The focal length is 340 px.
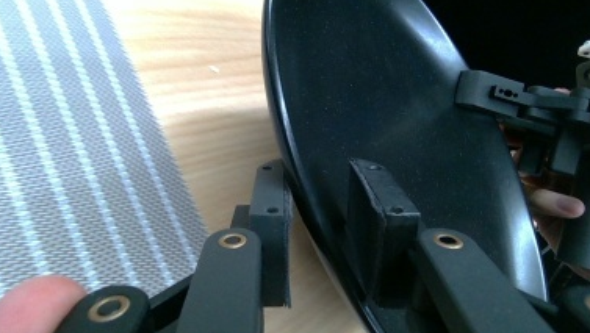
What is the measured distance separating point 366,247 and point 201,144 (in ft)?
0.40

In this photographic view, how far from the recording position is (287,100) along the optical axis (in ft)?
0.32

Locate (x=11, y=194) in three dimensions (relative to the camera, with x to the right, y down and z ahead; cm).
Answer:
(-10.2, 1.0, 12.0)

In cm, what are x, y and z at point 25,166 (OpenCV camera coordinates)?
(-10.2, 0.0, 12.6)

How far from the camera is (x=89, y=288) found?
122 millimetres

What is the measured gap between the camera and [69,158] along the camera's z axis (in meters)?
0.14

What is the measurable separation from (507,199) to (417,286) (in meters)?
0.18

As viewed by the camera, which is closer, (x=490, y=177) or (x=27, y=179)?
(x=27, y=179)

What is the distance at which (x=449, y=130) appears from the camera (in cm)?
21.8

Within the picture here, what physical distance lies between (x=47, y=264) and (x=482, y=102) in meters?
0.25

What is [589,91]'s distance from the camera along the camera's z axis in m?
0.21

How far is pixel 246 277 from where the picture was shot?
61 millimetres

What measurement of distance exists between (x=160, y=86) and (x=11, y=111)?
6.7 cm

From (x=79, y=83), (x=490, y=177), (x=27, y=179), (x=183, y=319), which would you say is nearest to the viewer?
(x=183, y=319)

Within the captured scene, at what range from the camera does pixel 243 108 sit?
0.21 metres

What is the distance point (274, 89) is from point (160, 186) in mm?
88

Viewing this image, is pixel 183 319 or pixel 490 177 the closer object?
pixel 183 319

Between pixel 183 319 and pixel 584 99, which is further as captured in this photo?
pixel 584 99

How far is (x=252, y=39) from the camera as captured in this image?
0.25m

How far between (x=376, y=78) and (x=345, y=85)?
2.9cm

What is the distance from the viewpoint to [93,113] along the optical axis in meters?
0.15

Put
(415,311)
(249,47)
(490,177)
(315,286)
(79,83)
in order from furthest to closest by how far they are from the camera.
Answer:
1. (249,47)
2. (490,177)
3. (315,286)
4. (79,83)
5. (415,311)

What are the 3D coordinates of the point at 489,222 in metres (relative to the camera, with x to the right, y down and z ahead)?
(0.117, 0.034, 0.205)
